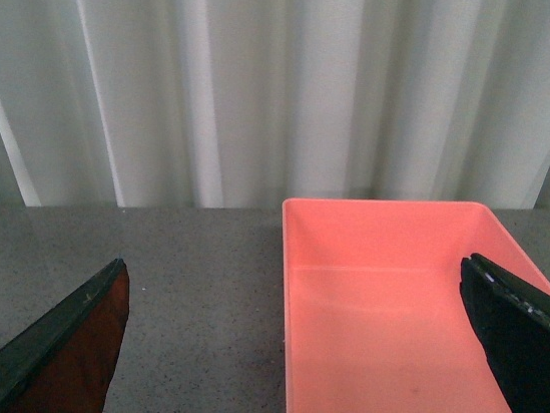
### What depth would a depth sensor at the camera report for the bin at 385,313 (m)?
0.468

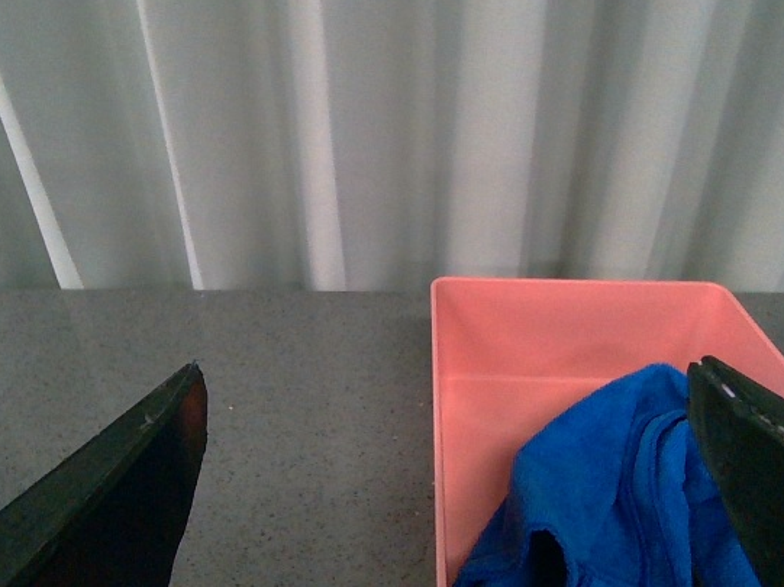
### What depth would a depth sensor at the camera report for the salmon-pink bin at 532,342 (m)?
0.522

